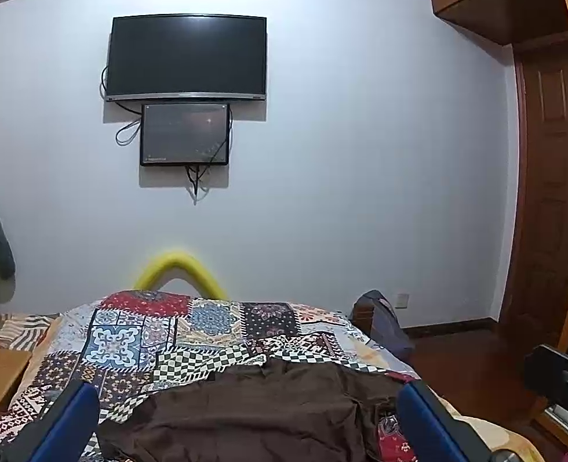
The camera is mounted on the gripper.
Tell me the distance from the viewpoint to point (x=374, y=116).
I'd estimate 1.82 m.

Has point (x=79, y=370) got more than 1.4 m of space between it and the camera?
nope

Need the camera-distance difference: point (x=492, y=230) minus point (x=51, y=287).
Roughly 0.68 m.

Depth estimate for point (x=278, y=161), please.
About 1.73 m.

